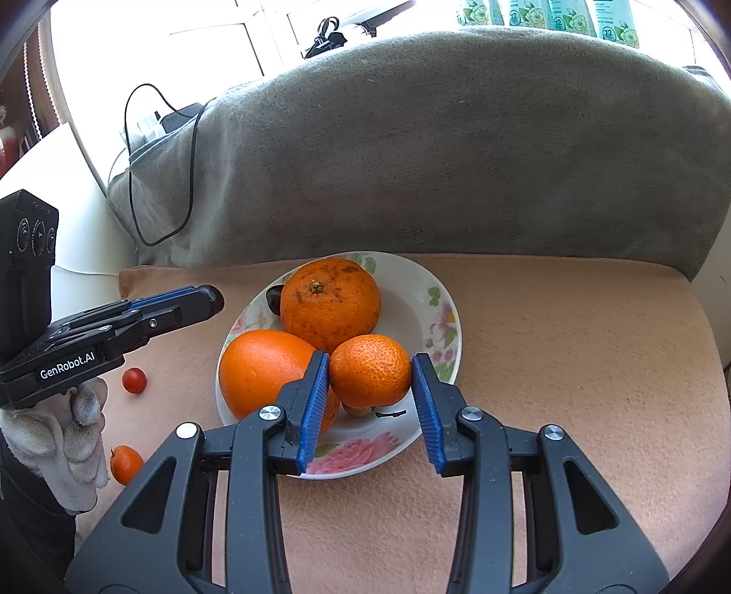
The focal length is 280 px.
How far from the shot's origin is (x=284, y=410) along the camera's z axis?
0.260 feet

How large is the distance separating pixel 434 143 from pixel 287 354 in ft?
0.51

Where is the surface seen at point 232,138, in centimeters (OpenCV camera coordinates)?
(-10.9, -12.2, 18.5)

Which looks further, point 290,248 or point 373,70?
point 290,248

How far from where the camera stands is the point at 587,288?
17.1 cm

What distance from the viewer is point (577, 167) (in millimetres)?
135

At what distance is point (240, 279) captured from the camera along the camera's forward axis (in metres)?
0.31

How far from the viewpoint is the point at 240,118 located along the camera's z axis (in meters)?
0.17

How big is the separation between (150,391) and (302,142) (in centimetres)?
30.2

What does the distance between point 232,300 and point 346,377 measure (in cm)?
23.5

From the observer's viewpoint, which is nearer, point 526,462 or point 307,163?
point 526,462

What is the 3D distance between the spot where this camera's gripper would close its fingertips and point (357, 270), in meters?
0.08

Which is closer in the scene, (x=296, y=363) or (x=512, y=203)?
(x=296, y=363)

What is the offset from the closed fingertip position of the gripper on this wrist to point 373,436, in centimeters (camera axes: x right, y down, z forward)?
(0.2, 4.5, 1.1)

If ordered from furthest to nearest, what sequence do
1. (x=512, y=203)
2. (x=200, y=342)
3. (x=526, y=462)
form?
1. (x=200, y=342)
2. (x=512, y=203)
3. (x=526, y=462)

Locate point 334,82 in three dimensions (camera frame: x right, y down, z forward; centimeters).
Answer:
(-2.1, -13.1, 14.3)

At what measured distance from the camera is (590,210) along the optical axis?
15.3cm

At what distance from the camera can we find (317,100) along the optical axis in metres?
0.15

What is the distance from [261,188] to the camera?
210mm

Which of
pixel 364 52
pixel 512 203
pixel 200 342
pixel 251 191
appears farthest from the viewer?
pixel 200 342

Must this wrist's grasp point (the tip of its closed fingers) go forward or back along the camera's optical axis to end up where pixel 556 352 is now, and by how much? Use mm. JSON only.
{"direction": "forward", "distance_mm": 25}

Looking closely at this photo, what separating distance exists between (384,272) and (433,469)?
0.15m

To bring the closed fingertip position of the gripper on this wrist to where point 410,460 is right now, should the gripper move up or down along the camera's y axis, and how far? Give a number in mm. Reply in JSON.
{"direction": "down", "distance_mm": 64}

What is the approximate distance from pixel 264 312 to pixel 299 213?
0.297 ft

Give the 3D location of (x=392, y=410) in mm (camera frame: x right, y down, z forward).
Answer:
(14, 70, 152)

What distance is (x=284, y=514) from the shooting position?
0.423ft

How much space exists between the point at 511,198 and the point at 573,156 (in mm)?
57
